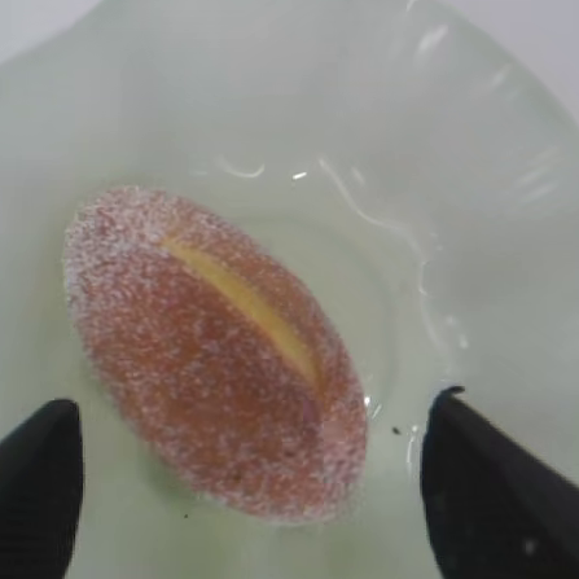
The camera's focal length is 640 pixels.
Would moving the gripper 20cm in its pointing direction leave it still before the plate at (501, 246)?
no
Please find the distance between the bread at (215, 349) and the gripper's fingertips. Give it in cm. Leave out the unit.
4.7
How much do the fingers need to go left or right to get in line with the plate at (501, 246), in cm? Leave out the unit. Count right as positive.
+8.7
